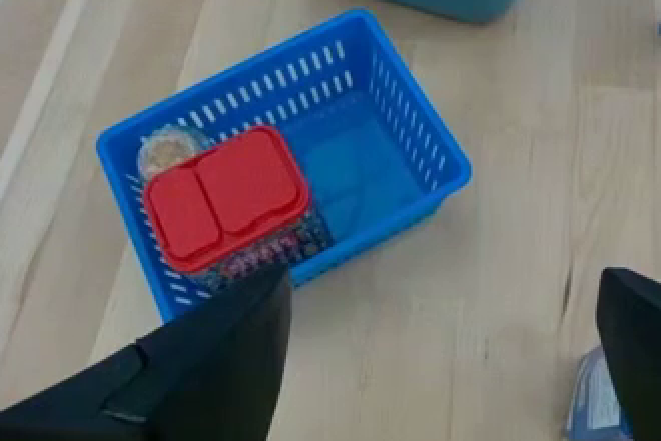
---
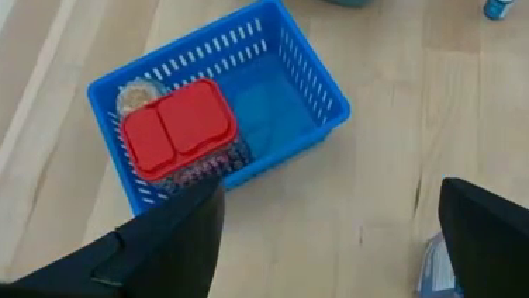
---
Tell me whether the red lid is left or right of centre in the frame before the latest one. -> left
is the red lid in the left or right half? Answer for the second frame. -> left
